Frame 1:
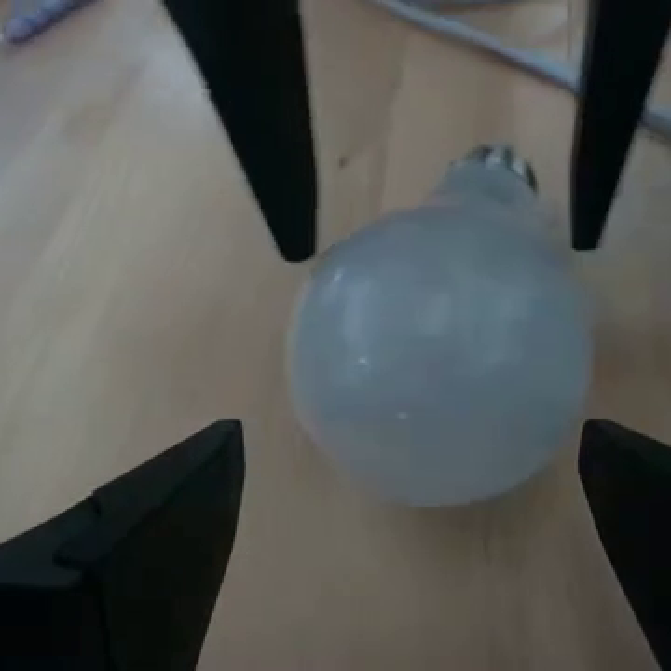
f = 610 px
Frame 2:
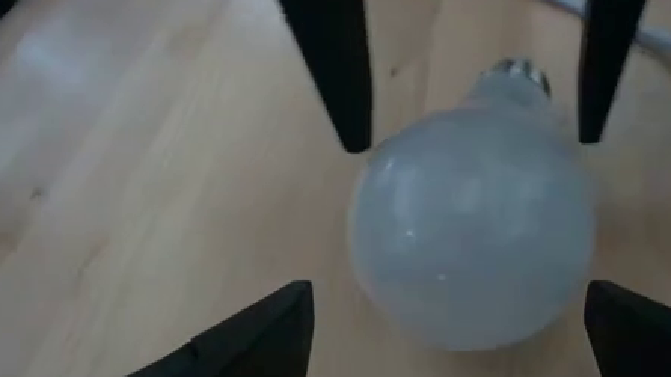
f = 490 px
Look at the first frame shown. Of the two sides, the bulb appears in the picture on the right.
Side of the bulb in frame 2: right.
